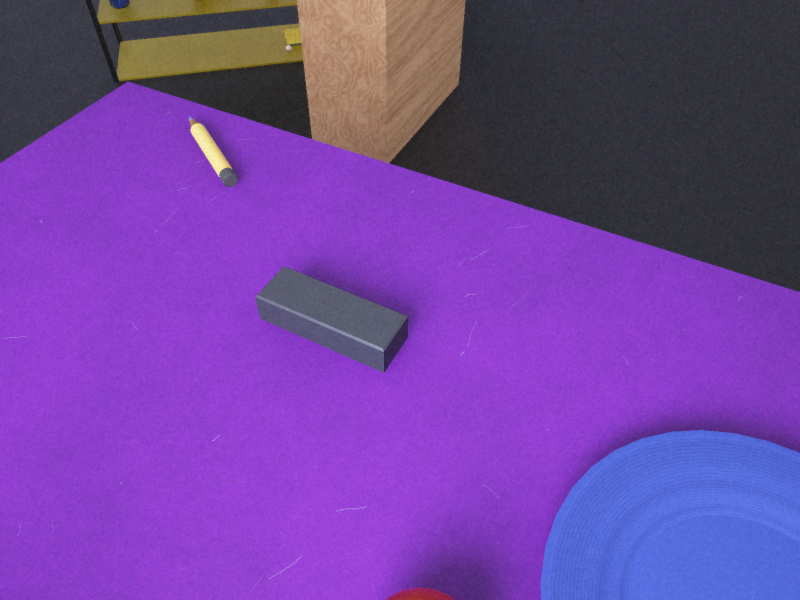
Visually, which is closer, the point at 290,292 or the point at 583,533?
the point at 583,533

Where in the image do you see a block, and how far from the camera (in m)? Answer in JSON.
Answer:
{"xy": [333, 318], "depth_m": 0.442}

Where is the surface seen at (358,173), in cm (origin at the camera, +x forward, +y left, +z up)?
(59.6, 3.9, 11.8)

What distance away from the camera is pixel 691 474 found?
0.382 m

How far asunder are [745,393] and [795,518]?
9.1 cm

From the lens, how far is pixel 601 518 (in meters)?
0.362

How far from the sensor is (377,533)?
368 mm

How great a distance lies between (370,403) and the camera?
0.427 m

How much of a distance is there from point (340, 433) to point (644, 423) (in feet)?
0.651

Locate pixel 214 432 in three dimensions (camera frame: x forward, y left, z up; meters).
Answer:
(0.412, 0.119, -0.085)

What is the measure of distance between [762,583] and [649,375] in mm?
142

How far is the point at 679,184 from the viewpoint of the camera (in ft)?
5.990

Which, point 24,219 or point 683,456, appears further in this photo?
point 24,219

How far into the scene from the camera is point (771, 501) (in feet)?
1.225

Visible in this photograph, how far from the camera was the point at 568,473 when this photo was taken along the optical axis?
394 millimetres

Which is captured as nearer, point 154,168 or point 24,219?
point 24,219

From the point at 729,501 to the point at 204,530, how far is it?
0.307m

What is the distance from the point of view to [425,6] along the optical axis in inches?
68.14
